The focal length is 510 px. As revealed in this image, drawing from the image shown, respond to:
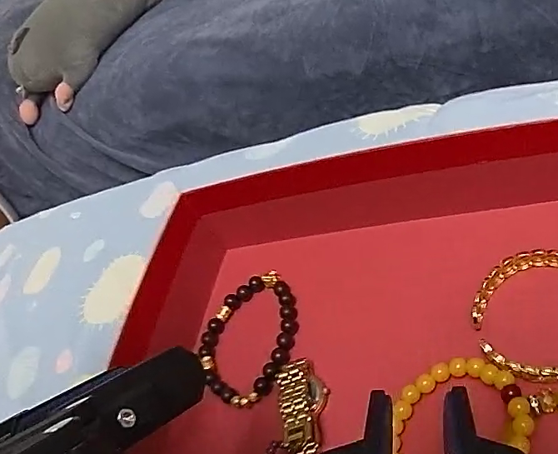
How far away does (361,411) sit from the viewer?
0.20m

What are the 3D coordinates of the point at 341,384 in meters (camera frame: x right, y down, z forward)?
(0.025, 0.066, 0.209)

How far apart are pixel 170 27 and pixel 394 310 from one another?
850 millimetres

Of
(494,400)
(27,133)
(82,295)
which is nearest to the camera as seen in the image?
(494,400)

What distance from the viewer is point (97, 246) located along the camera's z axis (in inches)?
16.15

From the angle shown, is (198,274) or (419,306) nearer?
(419,306)

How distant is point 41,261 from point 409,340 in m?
0.38

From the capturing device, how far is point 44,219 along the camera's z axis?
0.52 meters

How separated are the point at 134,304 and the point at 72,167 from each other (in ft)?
2.87

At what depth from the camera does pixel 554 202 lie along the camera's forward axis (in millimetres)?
212

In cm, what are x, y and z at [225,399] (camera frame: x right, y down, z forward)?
(-2.7, 7.8, 23.1)

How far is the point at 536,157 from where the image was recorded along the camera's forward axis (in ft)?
0.66

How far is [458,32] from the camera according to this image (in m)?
0.62

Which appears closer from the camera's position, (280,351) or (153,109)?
(280,351)

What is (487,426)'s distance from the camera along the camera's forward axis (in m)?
0.17

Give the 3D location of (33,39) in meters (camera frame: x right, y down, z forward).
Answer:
(-0.543, -0.398, 0.967)

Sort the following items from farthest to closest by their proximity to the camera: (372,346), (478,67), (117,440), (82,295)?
(478,67) > (82,295) > (372,346) > (117,440)

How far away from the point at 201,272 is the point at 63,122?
0.85 metres

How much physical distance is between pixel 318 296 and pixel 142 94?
739 mm

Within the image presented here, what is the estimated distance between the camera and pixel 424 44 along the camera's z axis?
0.65 metres

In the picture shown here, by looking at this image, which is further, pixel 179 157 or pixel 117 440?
pixel 179 157

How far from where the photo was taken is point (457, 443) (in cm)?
9.0

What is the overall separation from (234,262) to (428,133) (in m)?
0.13
